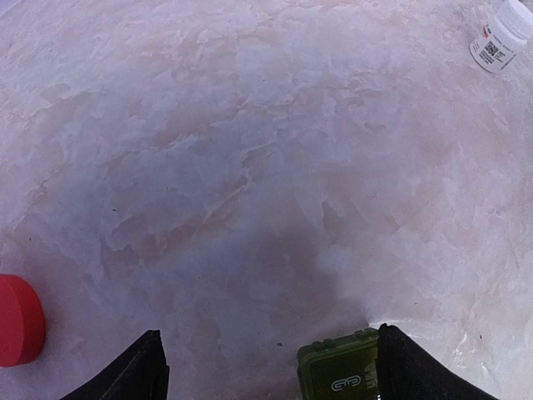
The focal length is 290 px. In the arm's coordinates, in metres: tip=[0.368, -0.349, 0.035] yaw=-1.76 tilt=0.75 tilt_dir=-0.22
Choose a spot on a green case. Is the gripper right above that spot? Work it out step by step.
Green case: at (336, 377)
Where the gripper would land: (269, 333)
Gap right in the image: about 0.024 m
Gap up in the image: about -0.014 m
Image right, in the arm's axes = (cos(yaw), sin(yaw)) = (cos(-1.76), sin(-1.76)) = (-0.188, -0.982)
Image up, in the arm's axes = (-sin(yaw), cos(yaw)) = (0.982, -0.188)
Move = gap right * image right + gap up * image up = 0.024 * (-0.188, -0.982) + (-0.014) * (0.982, -0.188) = (-0.018, -0.021) m
Goal = tip + move = (0.368, -0.349) + (-0.018, -0.021) = (0.350, -0.370) m
Distance to move = sqrt((-0.018)^2 + (-0.021)^2) = 0.028 m
Lined up (within 0.02 m)? 0.028 >= 0.02, so no
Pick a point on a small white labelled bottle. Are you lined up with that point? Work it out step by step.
Small white labelled bottle: at (498, 37)
Where the gripper would land: (269, 333)
Gap right in the image: about 0.162 m
Gap up in the image: about 0.168 m
Image right, in the arm's axes = (cos(yaw), sin(yaw)) = (cos(-1.76), sin(-1.76)) = (-0.188, -0.982)
Image up, in the arm's axes = (-sin(yaw), cos(yaw)) = (0.982, -0.188)
Move = gap right * image right + gap up * image up = 0.162 * (-0.188, -0.982) + 0.168 * (0.982, -0.188) = (0.135, -0.191) m
Goal = tip + move = (0.368, -0.349) + (0.135, -0.191) = (0.503, -0.540) m
Distance to move = sqrt(0.135^2 + (-0.191)^2) = 0.234 m
Lined up (within 0.02 m)? 0.234 >= 0.02, so no
